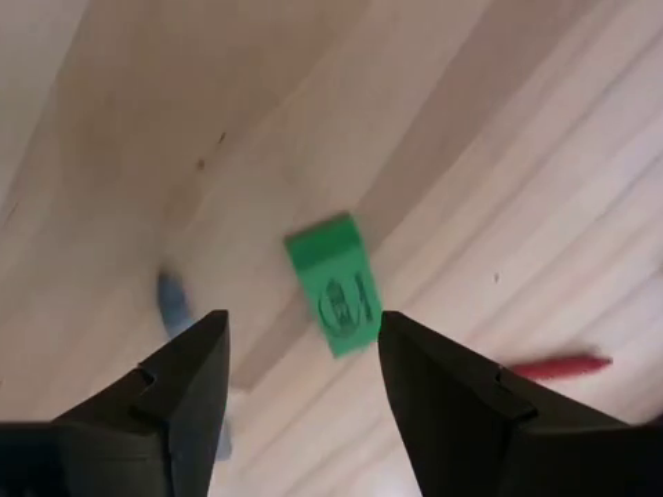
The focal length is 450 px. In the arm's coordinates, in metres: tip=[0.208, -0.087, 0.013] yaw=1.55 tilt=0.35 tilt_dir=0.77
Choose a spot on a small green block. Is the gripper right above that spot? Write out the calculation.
Small green block: at (333, 287)
Where the gripper would land: (283, 270)
Error right in the image ≈ 0.014 m
Error up in the image ≈ -0.006 m
Image right, in the arm's axes = (cos(yaw), sin(yaw)) = (cos(1.55), sin(1.55)) = (0.021, 1.000)
Image up, in the arm's axes = (-sin(yaw), cos(yaw)) = (-1.000, 0.021)
Move = error right · image right + error up · image up = 0.014 · (0.021, 1.000) + (-0.006) · (-1.000, 0.021) = (0.006, 0.014) m
New position = tip + move = (0.208, -0.087) + (0.006, 0.014) = (0.214, -0.073) m
Length of the move = √(0.006² + 0.014²) = 0.015 m
Lined up (within 0.02 m)? 0.015 < 0.02, so yes
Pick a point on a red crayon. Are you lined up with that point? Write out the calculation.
Red crayon: at (558, 366)
Where the gripper would land: (283, 270)
Error right in the image ≈ 0.126 m
Error up in the image ≈ -0.072 m
Image right, in the arm's axes = (cos(yaw), sin(yaw)) = (cos(1.55), sin(1.55)) = (0.021, 1.000)
Image up, in the arm's axes = (-sin(yaw), cos(yaw)) = (-1.000, 0.021)
Move = error right · image right + error up · image up = 0.126 · (0.021, 1.000) + (-0.072) · (-1.000, 0.021) = (0.075, 0.124) m
New position = tip + move = (0.208, -0.087) + (0.075, 0.124) = (0.283, 0.037) m
Length of the move = √(0.075² + 0.124²) = 0.145 m
Lined up (within 0.02 m)? 0.145 ≥ 0.02, so no
